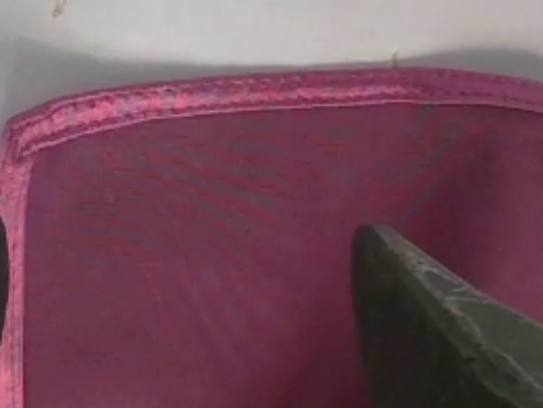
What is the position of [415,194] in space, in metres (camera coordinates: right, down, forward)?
(0.032, -0.002, 0.208)

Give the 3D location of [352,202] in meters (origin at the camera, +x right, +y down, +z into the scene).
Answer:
(0.017, 0.000, 0.203)

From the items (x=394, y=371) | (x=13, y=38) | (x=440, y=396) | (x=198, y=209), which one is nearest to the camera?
(x=440, y=396)

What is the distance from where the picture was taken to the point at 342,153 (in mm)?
198

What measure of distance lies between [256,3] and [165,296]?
65mm

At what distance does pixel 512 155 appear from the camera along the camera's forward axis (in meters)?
0.21

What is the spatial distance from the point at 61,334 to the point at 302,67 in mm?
75

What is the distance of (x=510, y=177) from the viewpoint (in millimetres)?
216

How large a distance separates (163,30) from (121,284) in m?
0.05

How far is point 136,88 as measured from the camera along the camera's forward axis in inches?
6.85

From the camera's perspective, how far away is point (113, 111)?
173mm

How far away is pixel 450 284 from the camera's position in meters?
0.12

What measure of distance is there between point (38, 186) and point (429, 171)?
8.9 cm

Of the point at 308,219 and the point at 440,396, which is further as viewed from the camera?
the point at 308,219

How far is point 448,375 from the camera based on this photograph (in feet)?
0.32

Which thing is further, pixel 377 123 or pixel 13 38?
pixel 377 123

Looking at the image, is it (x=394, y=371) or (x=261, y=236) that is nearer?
(x=394, y=371)

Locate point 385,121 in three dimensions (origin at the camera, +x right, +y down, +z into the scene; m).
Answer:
(0.025, -0.018, 0.200)

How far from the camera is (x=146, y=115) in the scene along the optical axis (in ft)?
0.58

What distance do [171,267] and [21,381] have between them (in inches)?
1.54

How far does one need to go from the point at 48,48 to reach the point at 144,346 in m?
0.07

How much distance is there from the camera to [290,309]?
20.6cm

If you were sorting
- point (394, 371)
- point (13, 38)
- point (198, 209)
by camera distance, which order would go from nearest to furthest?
point (394, 371) → point (13, 38) → point (198, 209)
